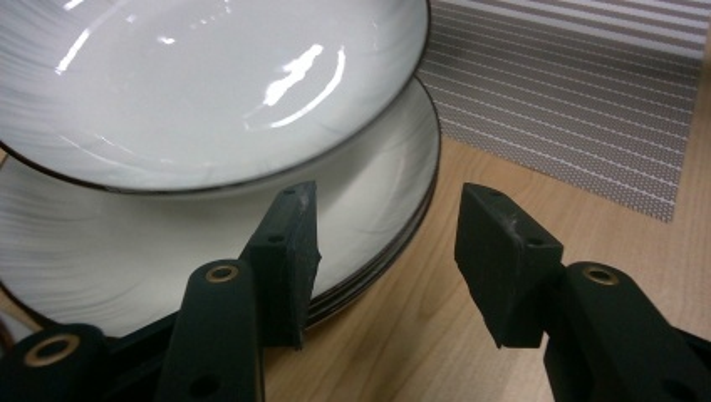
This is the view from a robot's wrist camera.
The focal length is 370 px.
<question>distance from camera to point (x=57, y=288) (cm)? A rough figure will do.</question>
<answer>12 cm</answer>
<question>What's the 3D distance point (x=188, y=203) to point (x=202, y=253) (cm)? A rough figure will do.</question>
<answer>3 cm</answer>
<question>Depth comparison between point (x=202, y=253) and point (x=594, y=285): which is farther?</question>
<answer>Point (x=202, y=253)</answer>
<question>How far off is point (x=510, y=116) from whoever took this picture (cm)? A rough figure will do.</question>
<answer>21 cm</answer>
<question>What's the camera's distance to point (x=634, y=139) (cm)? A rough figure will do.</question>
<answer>19 cm</answer>
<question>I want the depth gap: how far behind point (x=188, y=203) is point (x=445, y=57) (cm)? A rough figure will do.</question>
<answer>8 cm</answer>
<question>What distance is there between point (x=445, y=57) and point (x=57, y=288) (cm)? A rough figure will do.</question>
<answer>24 cm</answer>
